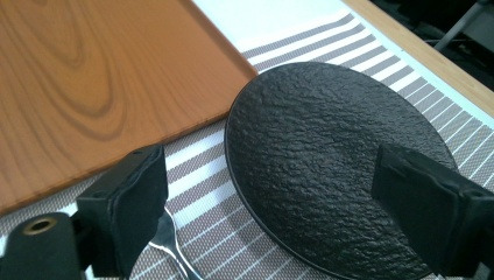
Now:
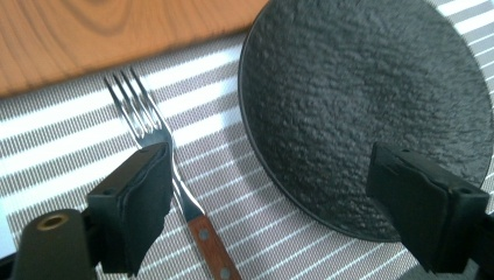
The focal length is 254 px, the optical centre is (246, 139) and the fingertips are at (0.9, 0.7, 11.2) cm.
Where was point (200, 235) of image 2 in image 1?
out of view
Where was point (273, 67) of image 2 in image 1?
[253, 141]
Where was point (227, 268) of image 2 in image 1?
out of view
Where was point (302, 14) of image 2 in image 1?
[268, 97]
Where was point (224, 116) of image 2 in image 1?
[218, 191]
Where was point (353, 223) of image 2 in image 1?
[363, 269]
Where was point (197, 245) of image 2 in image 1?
out of view
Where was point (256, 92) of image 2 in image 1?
[244, 164]
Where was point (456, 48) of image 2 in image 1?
[396, 101]
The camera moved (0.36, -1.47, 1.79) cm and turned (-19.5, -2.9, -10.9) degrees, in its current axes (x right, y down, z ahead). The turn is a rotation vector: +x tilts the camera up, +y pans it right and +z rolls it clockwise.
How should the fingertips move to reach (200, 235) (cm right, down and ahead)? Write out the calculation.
Same point in image 1: out of view, so can't triangulate
Estimated depth ~ 15.9 cm
Right of the camera = (x - centre x) * depth / focal length = (200 - 246) * 15.9 / 254 = -2.9 cm
Down from the camera = (y - centre y) * depth / focal length = (235 - 139) * 15.9 / 254 = 6.0 cm
Offset = (right, down, depth) - fingertips = (-2.9, 6.0, 15.9) - (0.9, 0.7, 11.2) = (-3.8, 5.3, 4.7) cm
Between the fingers? no
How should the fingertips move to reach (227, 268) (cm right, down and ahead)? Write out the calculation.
Same point in image 1: out of view, so can't triangulate
Estimated depth ~ 15.5 cm
Right of the camera = (x - centre x) * depth / focal length = (227 - 246) * 15.5 / 254 = -1.2 cm
Down from the camera = (y - centre y) * depth / focal length = (268 - 139) * 15.5 / 254 = 7.9 cm
Offset = (right, down, depth) - fingertips = (-1.2, 7.9, 15.5) - (0.9, 0.7, 11.2) = (-2.1, 7.2, 4.3) cm
Between the fingers? no
